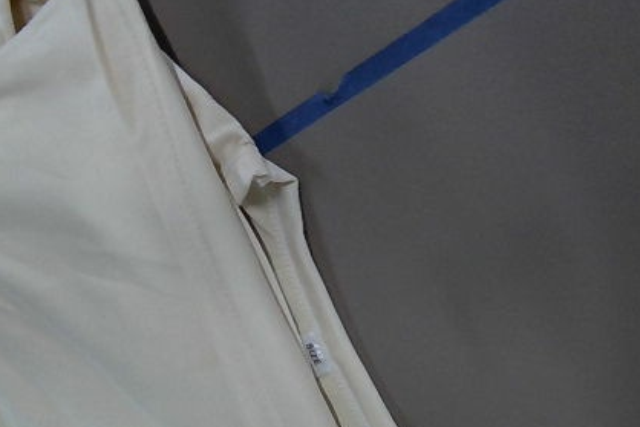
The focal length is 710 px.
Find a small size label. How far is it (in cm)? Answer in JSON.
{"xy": [319, 357], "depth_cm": 30.9}
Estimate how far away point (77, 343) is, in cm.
36.9
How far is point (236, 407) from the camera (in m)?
0.323
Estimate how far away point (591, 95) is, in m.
0.249
